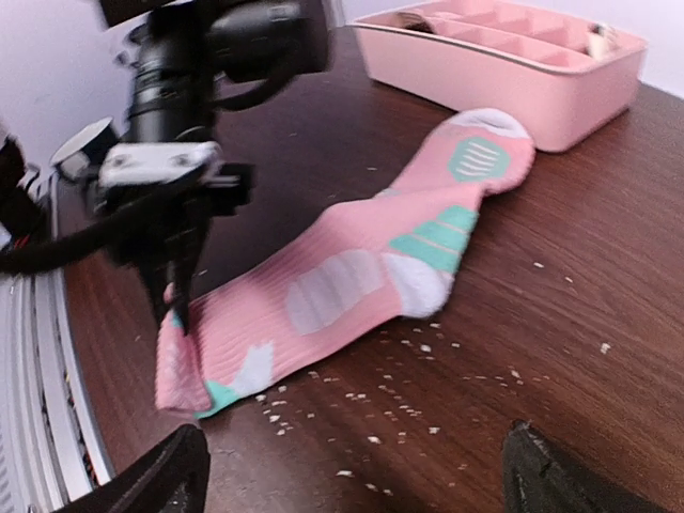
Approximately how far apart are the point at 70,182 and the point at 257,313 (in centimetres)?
40.5

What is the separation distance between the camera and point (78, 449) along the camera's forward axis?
168mm

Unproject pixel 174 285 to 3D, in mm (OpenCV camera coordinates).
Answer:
(-101, 19, 196)

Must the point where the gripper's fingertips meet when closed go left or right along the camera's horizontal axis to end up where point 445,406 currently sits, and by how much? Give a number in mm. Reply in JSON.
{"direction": "right", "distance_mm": 45}

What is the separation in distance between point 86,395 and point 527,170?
1.188ft

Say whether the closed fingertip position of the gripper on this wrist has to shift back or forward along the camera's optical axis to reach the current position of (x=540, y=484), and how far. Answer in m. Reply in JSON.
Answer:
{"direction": "back", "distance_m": 0.024}

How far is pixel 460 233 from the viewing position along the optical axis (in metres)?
0.208

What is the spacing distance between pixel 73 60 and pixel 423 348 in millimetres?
717

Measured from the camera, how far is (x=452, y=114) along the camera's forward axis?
34.6cm

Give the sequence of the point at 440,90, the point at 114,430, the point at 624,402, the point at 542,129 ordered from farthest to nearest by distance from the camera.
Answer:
1. the point at 440,90
2. the point at 542,129
3. the point at 114,430
4. the point at 624,402

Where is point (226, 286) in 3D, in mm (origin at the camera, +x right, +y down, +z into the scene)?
(-79, 21, 226)

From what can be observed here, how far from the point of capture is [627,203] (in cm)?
22.2

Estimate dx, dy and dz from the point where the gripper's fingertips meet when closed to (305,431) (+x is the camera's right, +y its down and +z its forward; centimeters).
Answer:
(-2.3, 3.3, 7.3)

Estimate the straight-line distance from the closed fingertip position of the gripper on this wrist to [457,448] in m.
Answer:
0.080

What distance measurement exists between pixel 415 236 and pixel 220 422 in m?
0.154

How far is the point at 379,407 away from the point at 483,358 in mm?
58

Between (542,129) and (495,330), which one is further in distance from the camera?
(542,129)

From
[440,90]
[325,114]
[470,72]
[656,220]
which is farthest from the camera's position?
[325,114]

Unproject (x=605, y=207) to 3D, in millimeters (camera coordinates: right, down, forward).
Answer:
(194, -35, 224)

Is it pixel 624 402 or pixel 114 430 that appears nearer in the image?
pixel 624 402

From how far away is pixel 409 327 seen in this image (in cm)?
19.5

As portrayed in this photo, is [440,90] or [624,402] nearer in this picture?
[624,402]

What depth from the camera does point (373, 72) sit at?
426mm

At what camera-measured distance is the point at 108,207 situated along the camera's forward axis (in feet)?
0.344

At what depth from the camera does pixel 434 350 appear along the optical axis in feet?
0.599

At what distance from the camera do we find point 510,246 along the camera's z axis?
0.717ft

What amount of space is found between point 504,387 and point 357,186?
0.190 meters
